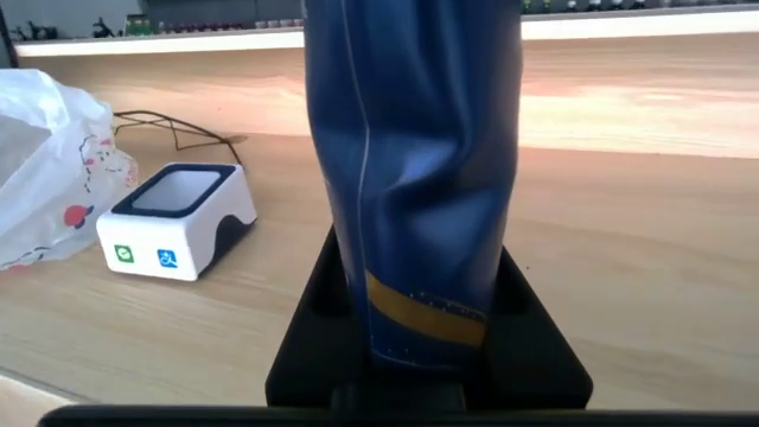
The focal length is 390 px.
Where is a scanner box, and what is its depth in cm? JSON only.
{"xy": [170, 230], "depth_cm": 32.0}
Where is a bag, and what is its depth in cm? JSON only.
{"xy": [67, 173], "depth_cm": 38.4}
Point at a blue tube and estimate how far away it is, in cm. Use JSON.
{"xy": [377, 83], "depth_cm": 5.1}
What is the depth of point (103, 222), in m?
0.34
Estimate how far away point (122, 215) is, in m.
0.34
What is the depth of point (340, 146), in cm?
5.7
